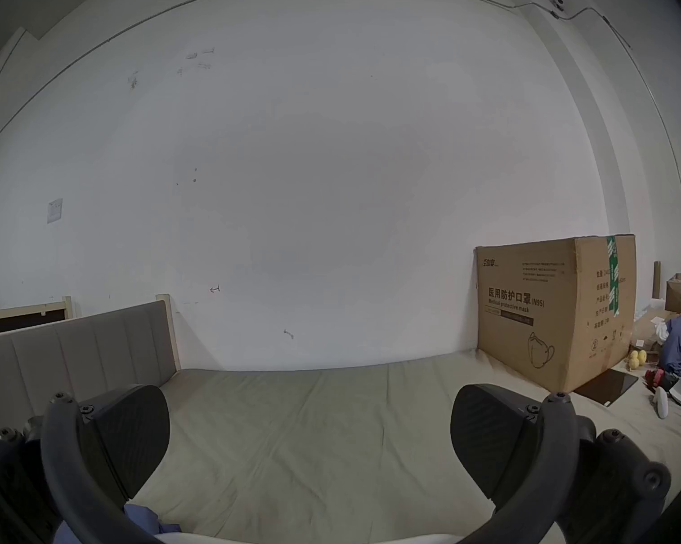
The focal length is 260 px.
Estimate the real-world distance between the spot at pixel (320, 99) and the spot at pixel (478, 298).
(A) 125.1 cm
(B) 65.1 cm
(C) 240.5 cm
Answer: (A)
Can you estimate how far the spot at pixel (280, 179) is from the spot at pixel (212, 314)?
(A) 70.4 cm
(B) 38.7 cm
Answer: (A)
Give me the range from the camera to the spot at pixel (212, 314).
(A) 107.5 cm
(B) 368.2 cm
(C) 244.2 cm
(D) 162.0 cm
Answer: (A)
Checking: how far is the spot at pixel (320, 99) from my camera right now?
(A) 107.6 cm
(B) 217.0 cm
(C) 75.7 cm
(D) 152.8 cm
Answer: (A)
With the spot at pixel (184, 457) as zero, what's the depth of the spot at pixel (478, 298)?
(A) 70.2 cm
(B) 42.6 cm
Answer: (A)
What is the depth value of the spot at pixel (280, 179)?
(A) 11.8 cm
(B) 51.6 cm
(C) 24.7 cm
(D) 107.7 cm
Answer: (D)
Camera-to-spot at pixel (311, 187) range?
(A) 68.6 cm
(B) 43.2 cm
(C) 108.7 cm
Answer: (C)
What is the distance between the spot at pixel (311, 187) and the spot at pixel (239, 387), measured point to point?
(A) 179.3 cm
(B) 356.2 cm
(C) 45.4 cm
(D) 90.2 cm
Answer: (D)
